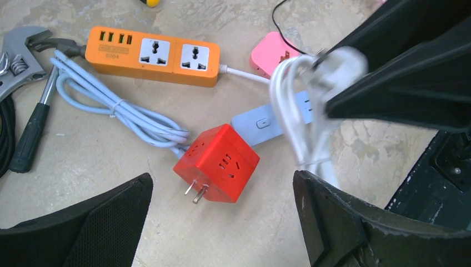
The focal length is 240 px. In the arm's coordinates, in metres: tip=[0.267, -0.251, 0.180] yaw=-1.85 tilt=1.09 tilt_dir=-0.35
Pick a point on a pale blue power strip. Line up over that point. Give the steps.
Pale blue power strip: pixel (255, 125)
Spot straight below the gripper: (217, 181)
Error right in the image ~ 0.050 m
Error up in the image ~ 0.073 m
Image right, in the arm's axes = (cos(yaw), sin(yaw)) = (cos(-1.85), sin(-1.85)) = (-0.276, -0.961)
Image up, in the arm's axes = (-sin(yaw), cos(yaw)) = (0.961, -0.276)
Move = error right * image right + error up * image up = 0.050 * (-0.276, -0.961) + 0.073 * (0.961, -0.276) = (0.056, -0.068) m
Target = tip + move = (0.267, -0.251) + (0.056, -0.068) = (0.323, -0.319) m
Distance to move = sqrt(0.056**2 + (-0.068)**2) = 0.088 m
Already lined up (within 0.02 m)? 0.088 >= 0.02, so no
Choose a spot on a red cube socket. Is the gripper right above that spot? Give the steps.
Red cube socket: pixel (216, 165)
Spot straight below the gripper: (217, 181)
Error right in the image ~ -0.001 m
Error up in the image ~ 0.015 m
Image right, in the arm's axes = (cos(yaw), sin(yaw)) = (cos(-1.85), sin(-1.85)) = (-0.276, -0.961)
Image up, in the arm's axes = (-sin(yaw), cos(yaw)) = (0.961, -0.276)
Move = error right * image right + error up * image up = -0.001 * (-0.276, -0.961) + 0.015 * (0.961, -0.276) = (0.015, -0.003) m
Target = tip + move = (0.267, -0.251) + (0.015, -0.003) = (0.282, -0.254) m
Distance to move = sqrt(0.015**2 + (-0.003)**2) = 0.015 m
Lined up (within 0.02 m)? 0.015 < 0.02, so yes
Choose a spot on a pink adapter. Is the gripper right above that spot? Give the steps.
Pink adapter: pixel (272, 51)
Spot straight below the gripper: (217, 181)
Error right in the image ~ 0.077 m
Error up in the image ~ 0.186 m
Image right, in the arm's axes = (cos(yaw), sin(yaw)) = (cos(-1.85), sin(-1.85)) = (-0.276, -0.961)
Image up, in the arm's axes = (-sin(yaw), cos(yaw)) = (0.961, -0.276)
Move = error right * image right + error up * image up = 0.077 * (-0.276, -0.961) + 0.186 * (0.961, -0.276) = (0.157, -0.125) m
Target = tip + move = (0.267, -0.251) + (0.157, -0.125) = (0.424, -0.376) m
Distance to move = sqrt(0.157**2 + (-0.125)**2) = 0.201 m
Lined up (within 0.02 m)? 0.201 >= 0.02, so no
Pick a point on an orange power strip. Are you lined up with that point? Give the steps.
Orange power strip: pixel (131, 54)
Spot straight below the gripper: (217, 181)
Error right in the image ~ -0.105 m
Error up in the image ~ 0.152 m
Image right, in the arm's axes = (cos(yaw), sin(yaw)) = (cos(-1.85), sin(-1.85)) = (-0.276, -0.961)
Image up, in the arm's axes = (-sin(yaw), cos(yaw)) = (0.961, -0.276)
Move = error right * image right + error up * image up = -0.105 * (-0.276, -0.961) + 0.152 * (0.961, -0.276) = (0.175, 0.059) m
Target = tip + move = (0.267, -0.251) + (0.175, 0.059) = (0.442, -0.192) m
Distance to move = sqrt(0.175**2 + 0.059**2) = 0.185 m
Lined up (within 0.02 m)? 0.185 >= 0.02, so no
